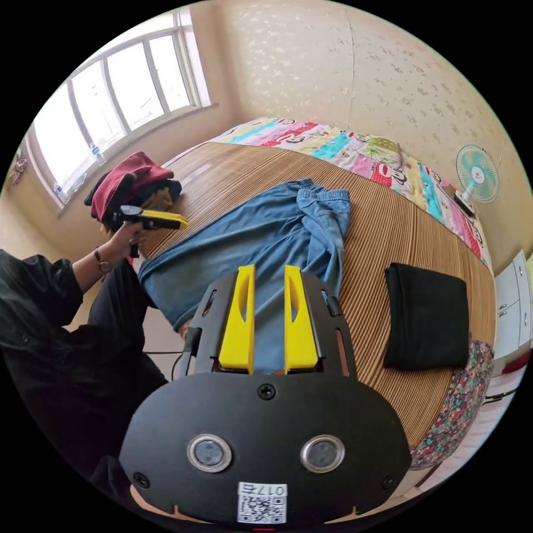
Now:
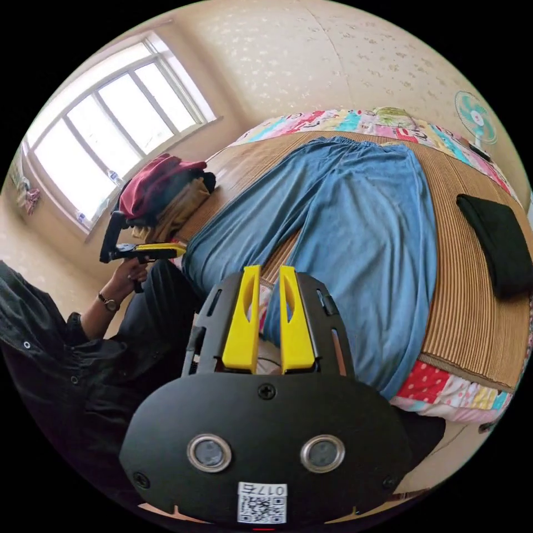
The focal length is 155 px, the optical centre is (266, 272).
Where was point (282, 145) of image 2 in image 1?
[254, 161]
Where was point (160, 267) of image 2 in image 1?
[122, 268]
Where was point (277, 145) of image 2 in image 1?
[250, 159]
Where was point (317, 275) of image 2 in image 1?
hidden
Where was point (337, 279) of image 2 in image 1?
hidden
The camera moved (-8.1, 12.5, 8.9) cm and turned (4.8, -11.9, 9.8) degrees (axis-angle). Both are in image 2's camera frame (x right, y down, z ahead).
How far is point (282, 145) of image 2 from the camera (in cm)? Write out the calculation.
Match in image 1: (254, 161)
Lens distortion: too large to triangulate
Depth by eye ≈ 56.8 cm
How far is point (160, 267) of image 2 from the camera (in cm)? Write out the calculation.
Match in image 1: (122, 268)
Lens distortion: too large to triangulate
Depth by eye ≈ 43.0 cm
